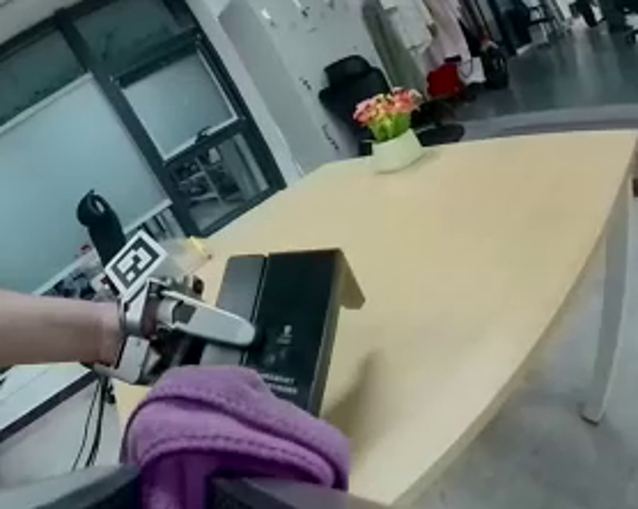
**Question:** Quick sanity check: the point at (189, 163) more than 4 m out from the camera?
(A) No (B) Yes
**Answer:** (A) No

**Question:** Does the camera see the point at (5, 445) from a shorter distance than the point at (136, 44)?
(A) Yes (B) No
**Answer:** (A) Yes

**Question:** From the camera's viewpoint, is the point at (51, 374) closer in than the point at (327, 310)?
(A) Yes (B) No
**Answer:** (B) No

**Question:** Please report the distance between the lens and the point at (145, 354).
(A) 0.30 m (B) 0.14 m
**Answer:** (A) 0.30 m

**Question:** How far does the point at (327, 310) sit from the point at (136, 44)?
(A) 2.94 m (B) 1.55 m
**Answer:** (A) 2.94 m

